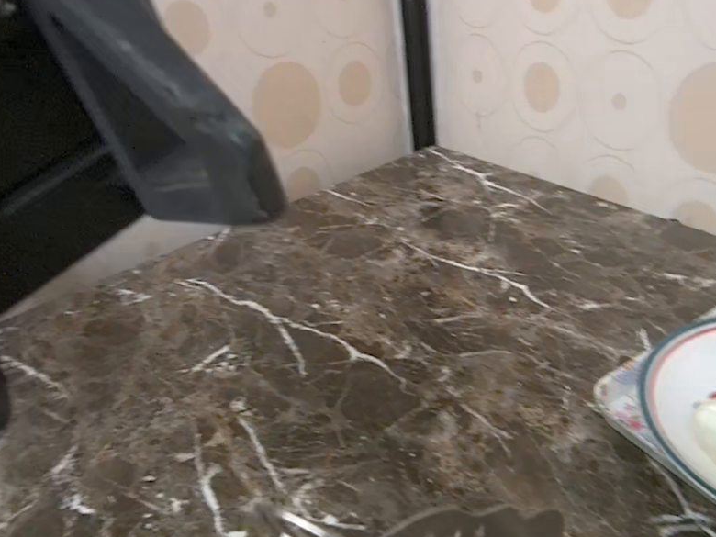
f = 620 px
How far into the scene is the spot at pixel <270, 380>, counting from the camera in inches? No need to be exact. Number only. 20
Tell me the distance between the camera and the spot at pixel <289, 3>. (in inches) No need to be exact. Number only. 31
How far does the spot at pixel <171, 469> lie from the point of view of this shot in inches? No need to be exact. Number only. 17
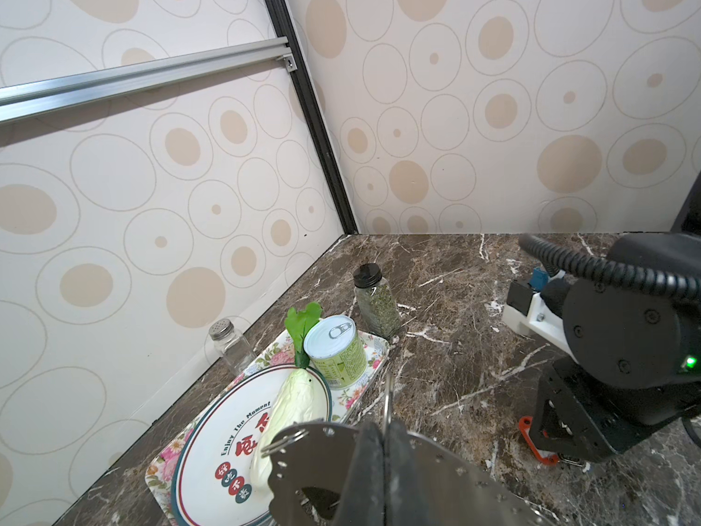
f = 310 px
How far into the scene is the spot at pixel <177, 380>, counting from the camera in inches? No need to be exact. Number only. 23
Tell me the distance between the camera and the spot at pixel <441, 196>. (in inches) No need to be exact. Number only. 28
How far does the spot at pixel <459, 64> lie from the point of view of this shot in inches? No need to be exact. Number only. 22
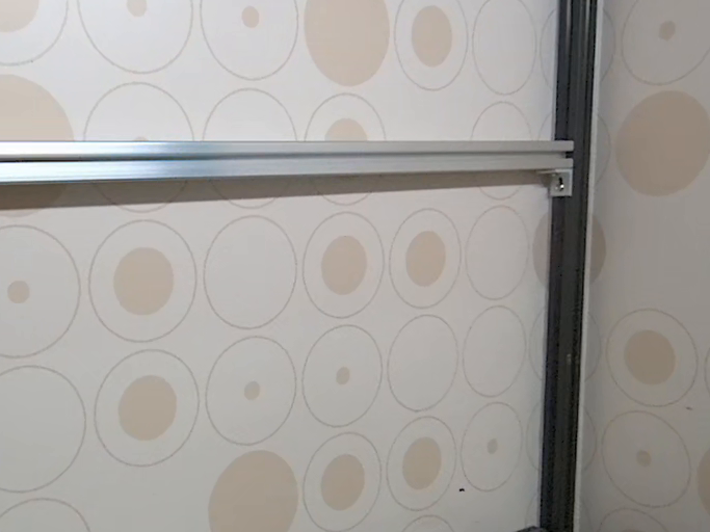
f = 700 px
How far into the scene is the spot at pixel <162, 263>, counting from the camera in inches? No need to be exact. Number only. 24
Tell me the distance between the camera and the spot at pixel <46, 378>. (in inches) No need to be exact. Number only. 22
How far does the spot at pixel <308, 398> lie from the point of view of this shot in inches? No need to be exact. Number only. 29
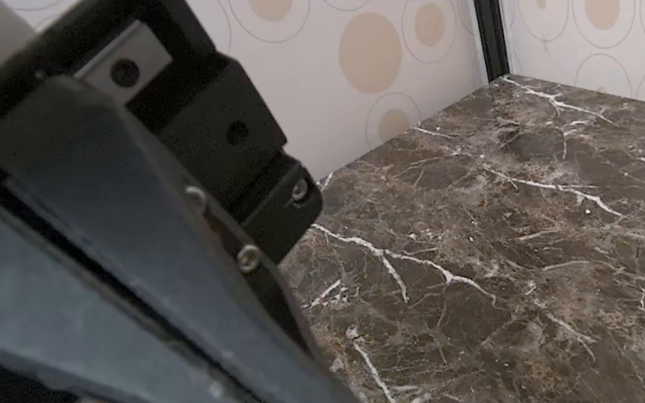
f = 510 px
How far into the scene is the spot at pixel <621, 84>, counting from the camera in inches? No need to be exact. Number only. 26
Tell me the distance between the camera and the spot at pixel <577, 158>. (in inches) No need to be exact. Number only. 22
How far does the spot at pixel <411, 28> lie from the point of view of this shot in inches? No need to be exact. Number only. 32
